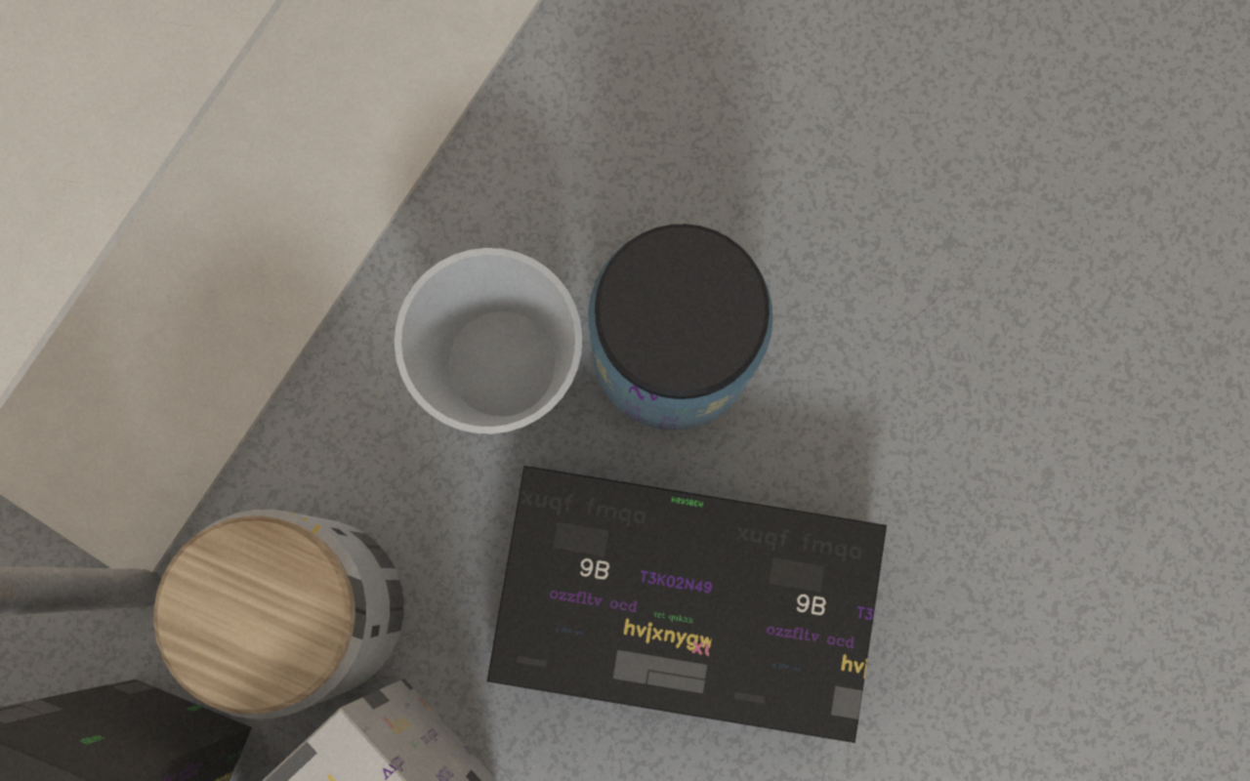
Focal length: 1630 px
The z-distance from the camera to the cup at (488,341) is 77.9 centimetres.
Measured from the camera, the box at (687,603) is 71.3 centimetres away.
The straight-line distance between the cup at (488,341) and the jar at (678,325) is 15.0 centimetres.
